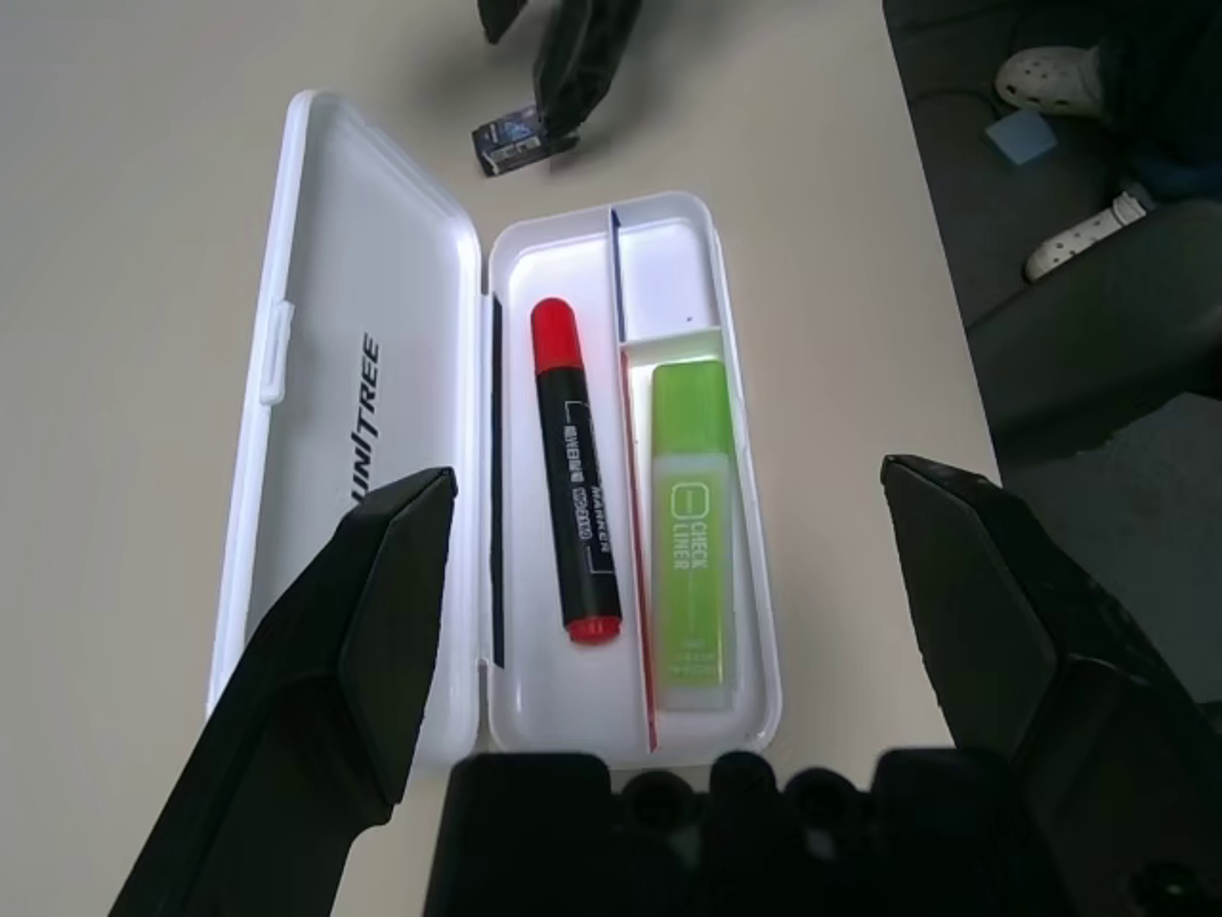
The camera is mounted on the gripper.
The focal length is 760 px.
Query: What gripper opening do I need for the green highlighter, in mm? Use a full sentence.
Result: From the image, the width of the green highlighter is estimated at 24 mm.
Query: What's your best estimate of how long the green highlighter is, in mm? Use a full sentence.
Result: The overall length of the green highlighter works out to 110 mm.
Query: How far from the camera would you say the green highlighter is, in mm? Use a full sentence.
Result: In this image, the depth of the green highlighter is roughly 243 mm.
